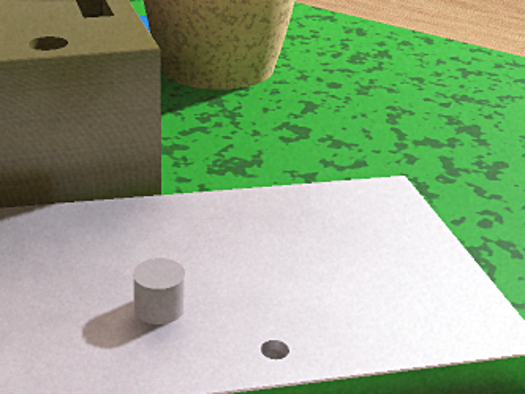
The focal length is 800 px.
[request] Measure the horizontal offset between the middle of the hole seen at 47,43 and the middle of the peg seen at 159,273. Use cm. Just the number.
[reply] 10.1
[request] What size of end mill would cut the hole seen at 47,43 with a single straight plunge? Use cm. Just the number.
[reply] 1.5
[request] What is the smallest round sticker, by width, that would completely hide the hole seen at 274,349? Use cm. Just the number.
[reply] 0.8
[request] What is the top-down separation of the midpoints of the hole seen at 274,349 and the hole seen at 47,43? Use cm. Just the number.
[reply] 13.5
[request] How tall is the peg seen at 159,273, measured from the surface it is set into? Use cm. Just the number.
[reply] 1.3
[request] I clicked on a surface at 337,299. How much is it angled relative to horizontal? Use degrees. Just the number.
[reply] 0
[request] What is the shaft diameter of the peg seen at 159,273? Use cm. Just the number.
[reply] 1.6
